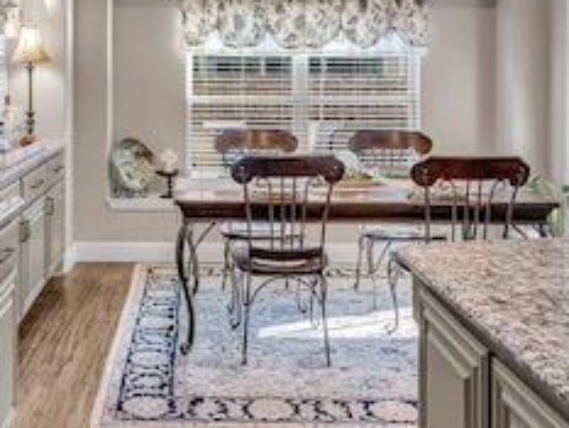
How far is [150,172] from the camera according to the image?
602 cm

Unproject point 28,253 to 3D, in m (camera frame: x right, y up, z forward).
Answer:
(-1.32, -0.20, 4.25)

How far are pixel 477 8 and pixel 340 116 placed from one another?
1.27 meters

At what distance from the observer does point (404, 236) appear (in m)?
5.04

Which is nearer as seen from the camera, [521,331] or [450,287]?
[521,331]

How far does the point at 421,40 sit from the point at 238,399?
3521mm

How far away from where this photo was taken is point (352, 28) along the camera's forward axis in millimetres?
6172

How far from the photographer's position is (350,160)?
6.14 m

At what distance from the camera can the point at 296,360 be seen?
13.5 ft

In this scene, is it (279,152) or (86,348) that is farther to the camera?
(279,152)

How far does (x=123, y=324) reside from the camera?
4.56 metres

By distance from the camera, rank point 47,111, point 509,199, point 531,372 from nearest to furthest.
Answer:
point 531,372 < point 509,199 < point 47,111

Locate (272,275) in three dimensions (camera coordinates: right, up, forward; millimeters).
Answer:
(-68, -270, 3995)

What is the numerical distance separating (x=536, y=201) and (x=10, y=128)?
302 cm

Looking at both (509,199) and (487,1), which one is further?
(487,1)

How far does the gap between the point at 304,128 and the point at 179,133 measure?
0.94 m

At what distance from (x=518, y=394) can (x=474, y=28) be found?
203 inches

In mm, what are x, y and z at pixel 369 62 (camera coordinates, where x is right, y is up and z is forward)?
(629, 1148, 6324)

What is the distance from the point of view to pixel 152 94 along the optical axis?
6141 millimetres

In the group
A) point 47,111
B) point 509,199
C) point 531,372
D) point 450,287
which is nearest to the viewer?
point 531,372

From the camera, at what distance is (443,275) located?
6.43ft

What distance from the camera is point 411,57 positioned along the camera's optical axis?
6.34 metres

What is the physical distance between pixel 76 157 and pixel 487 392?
181 inches
